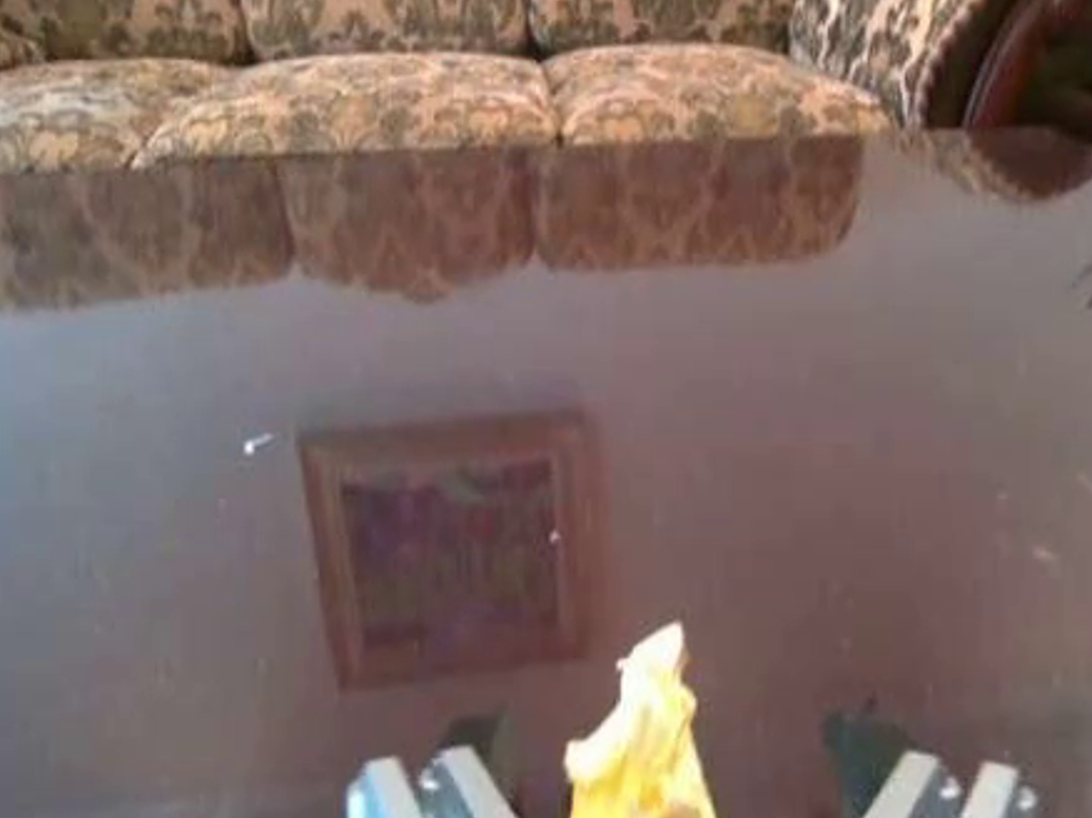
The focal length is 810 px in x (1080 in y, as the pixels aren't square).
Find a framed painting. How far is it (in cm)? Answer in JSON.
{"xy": [455, 539], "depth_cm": 32.6}
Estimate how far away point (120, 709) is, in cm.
25.8
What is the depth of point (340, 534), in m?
0.328
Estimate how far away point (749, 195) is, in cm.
68.1
